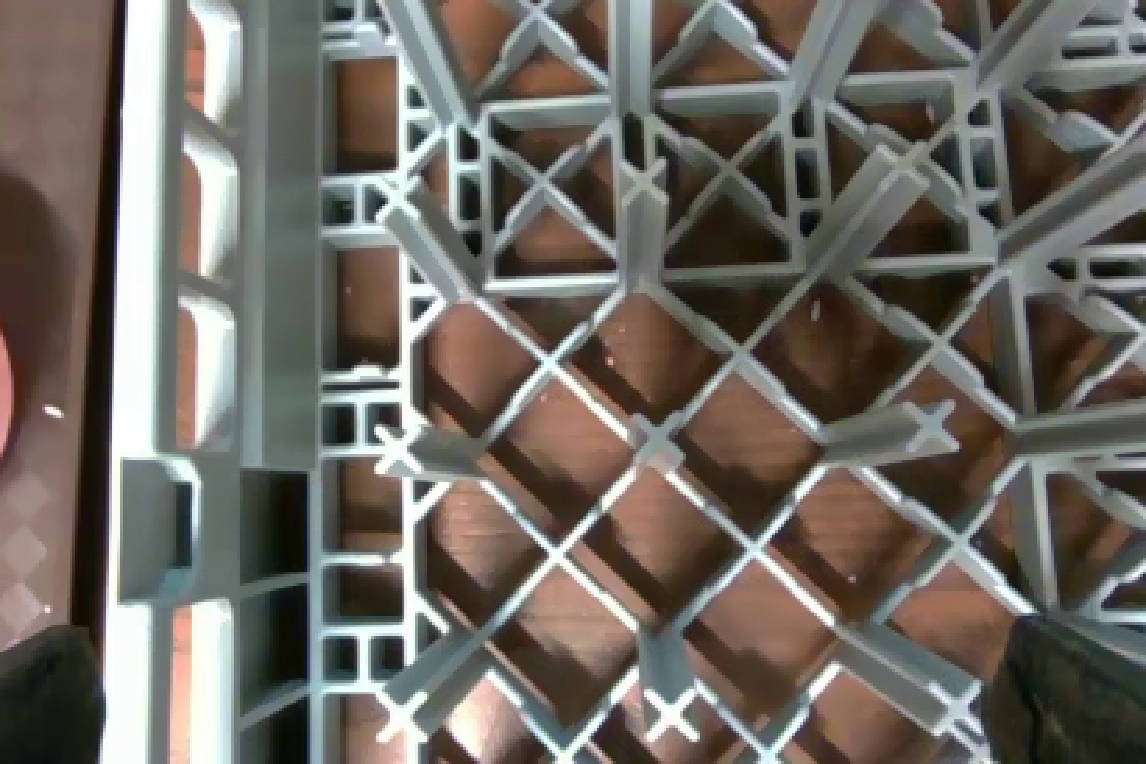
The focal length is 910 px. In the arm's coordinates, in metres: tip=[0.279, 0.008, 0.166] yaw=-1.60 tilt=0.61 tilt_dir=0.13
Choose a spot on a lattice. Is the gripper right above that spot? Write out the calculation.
Lattice: pixel (765, 375)
Where the gripper would land: (594, 593)
Offset right in the image ≈ 0.048 m
Offset up in the image ≈ 0.061 m
Image right, in the arm's axes = (cos(yaw), sin(yaw)) = (cos(-1.60), sin(-1.60)) = (-0.029, -1.000)
Image up, in the arm's axes = (-sin(yaw), cos(yaw)) = (1.000, -0.029)
Move = offset right * image right + offset up * image up = 0.048 * (-0.029, -1.000) + 0.061 * (1.000, -0.029) = (0.060, -0.050) m
Goal = tip + move = (0.279, 0.008) + (0.060, -0.050) = (0.339, -0.042) m
Distance to move = sqrt(0.060^2 + (-0.050)^2) = 0.078 m
Lined up (within 0.02 m)? 0.078 >= 0.02, so no
